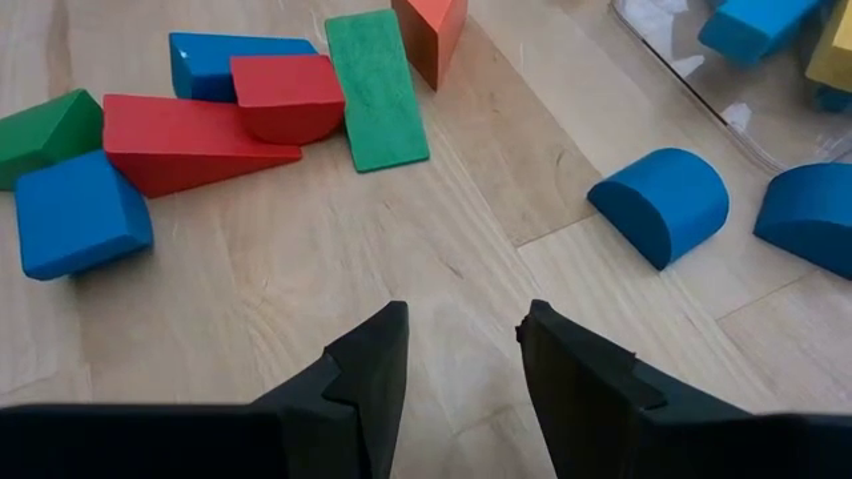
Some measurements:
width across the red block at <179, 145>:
3 cm
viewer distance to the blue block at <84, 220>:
13 cm
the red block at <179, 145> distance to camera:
15 cm
